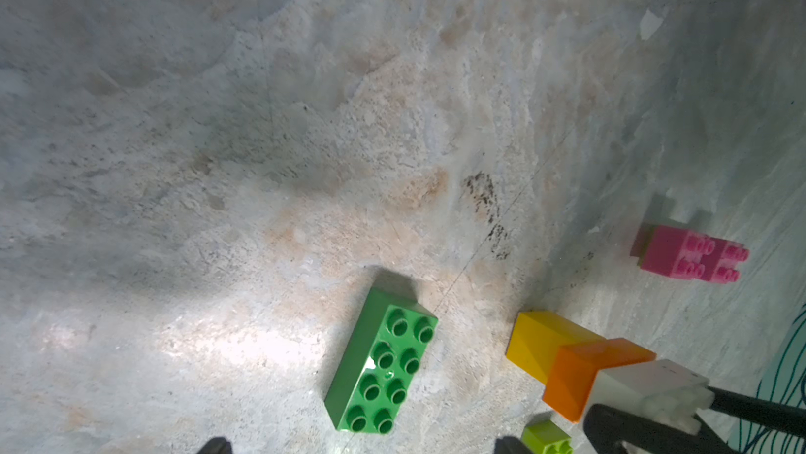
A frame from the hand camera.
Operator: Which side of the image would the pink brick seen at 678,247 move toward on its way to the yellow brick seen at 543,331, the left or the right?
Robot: left
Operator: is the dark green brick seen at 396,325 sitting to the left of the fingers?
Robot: no
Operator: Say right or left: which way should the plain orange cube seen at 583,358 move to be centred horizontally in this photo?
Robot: left
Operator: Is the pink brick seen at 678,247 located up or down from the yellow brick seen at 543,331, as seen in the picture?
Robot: up
